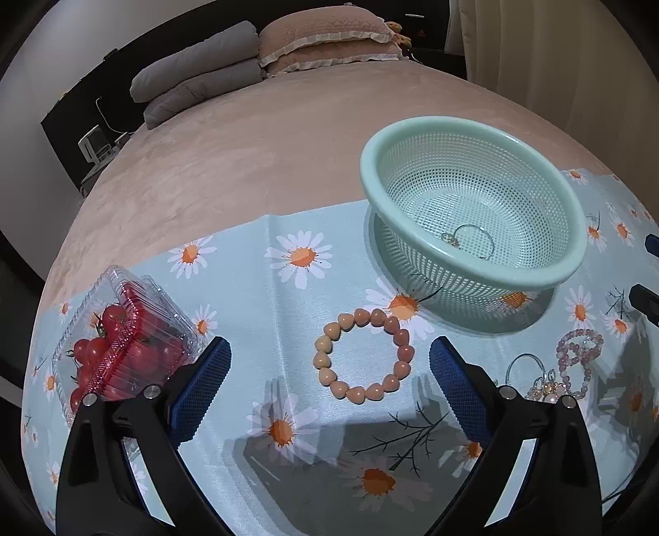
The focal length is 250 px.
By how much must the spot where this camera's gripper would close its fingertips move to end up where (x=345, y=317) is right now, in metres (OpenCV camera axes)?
(0.012, 0.002, 0.056)

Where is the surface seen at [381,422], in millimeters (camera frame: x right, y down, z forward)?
(35, 103, 144)

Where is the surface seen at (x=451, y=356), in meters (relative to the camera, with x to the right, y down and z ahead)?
(0.049, 0.035, 0.089)

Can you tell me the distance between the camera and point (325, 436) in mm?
141

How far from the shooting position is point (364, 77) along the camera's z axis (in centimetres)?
64.5

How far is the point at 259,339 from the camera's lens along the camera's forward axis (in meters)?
0.186

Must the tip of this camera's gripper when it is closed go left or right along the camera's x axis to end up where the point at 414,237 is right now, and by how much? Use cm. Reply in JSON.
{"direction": "right", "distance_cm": 4.9}

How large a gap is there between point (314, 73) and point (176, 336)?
41.07 inches

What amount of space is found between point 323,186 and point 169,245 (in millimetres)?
202

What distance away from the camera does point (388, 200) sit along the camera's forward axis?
156mm

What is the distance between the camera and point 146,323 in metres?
0.152

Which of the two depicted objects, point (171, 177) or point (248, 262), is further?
point (171, 177)

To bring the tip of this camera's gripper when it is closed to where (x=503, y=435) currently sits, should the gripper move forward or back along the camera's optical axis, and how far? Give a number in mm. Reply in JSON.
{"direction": "back", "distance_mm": 86}

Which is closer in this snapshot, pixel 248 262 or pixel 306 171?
pixel 248 262

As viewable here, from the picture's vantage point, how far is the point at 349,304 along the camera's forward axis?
196mm

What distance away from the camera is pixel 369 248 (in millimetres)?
225

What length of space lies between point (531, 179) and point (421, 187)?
131 millimetres

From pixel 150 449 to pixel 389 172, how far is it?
0.250m

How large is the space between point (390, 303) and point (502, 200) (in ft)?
0.624

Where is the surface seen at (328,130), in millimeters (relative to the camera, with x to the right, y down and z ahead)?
(0, -233, 385)

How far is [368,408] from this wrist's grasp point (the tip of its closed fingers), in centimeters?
6.8

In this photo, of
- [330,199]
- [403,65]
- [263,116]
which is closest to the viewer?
[330,199]

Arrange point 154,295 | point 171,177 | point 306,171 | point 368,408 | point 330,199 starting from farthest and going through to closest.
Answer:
point 171,177
point 306,171
point 330,199
point 154,295
point 368,408

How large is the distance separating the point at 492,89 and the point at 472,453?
166.3cm

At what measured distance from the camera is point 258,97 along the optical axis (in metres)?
0.648

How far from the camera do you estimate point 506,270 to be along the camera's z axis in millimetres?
118

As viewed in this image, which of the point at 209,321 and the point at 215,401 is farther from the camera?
the point at 209,321
